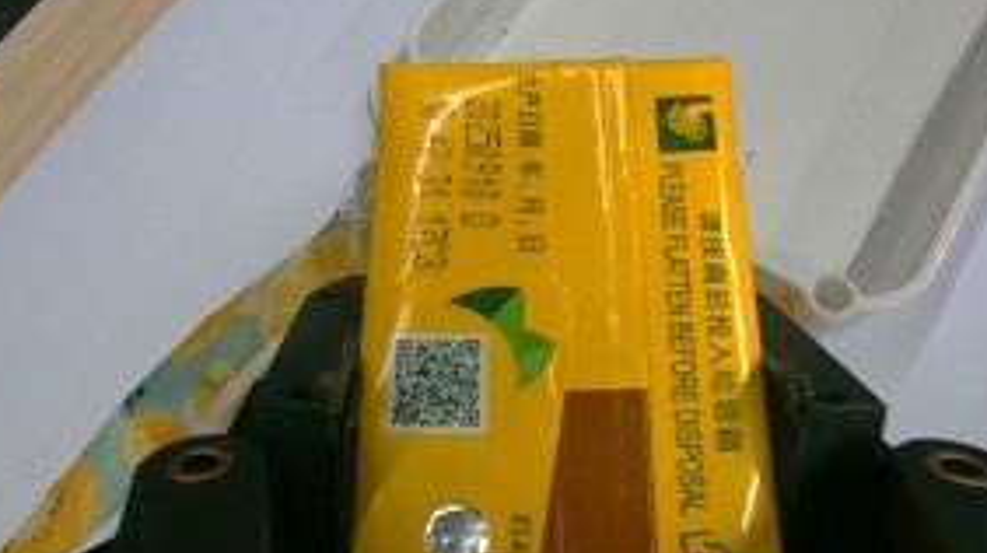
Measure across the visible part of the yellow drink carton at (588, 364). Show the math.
True size ≈ 4.2 cm
Edge pixels: (362, 364), (761, 364)
Apparent size = 761 − 362 = 399 px
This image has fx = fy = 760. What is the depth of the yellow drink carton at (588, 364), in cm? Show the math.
Distance = focal length × true size / apparent size = 760 × 4.2 / 399 = 8.0 cm
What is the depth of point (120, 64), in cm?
35.3
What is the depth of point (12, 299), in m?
0.311
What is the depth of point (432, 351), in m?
0.081
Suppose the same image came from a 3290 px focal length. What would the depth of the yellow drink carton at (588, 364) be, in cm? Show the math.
Distance = focal length × true size / apparent size = 3290 × 4.2 / 399 = 34.6 cm
